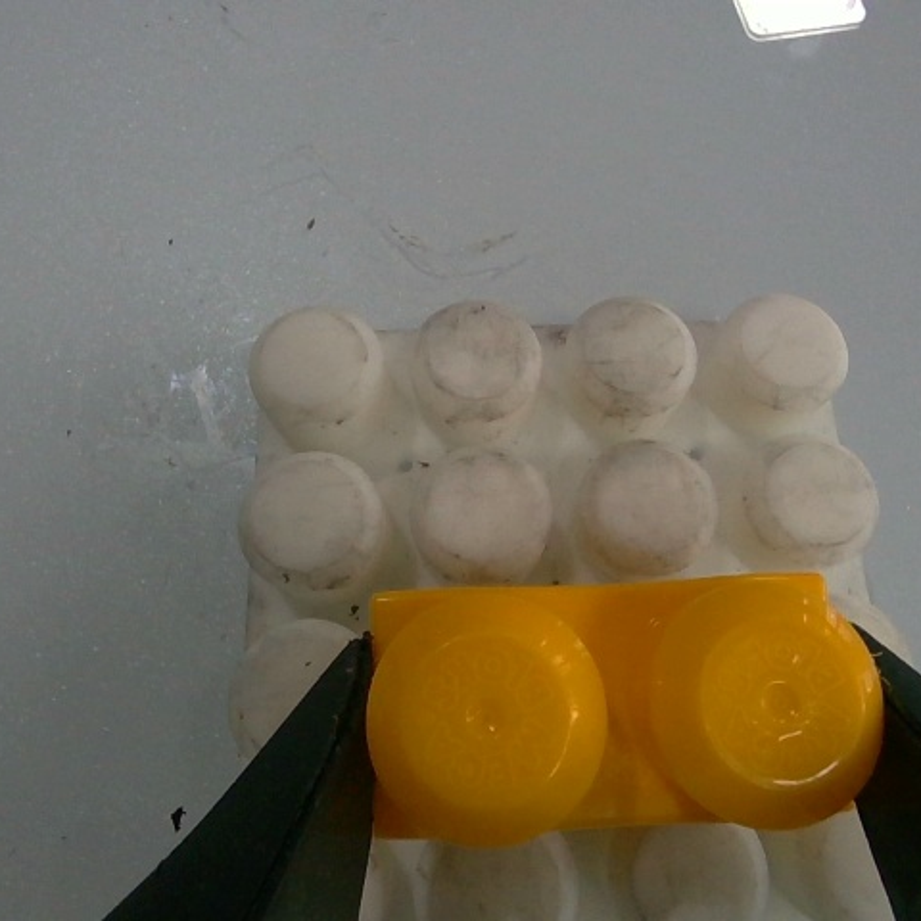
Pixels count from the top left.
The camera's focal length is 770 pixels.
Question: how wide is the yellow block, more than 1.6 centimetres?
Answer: Yes

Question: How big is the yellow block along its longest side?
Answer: 5.4 centimetres

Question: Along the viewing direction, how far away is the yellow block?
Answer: 7.7 centimetres

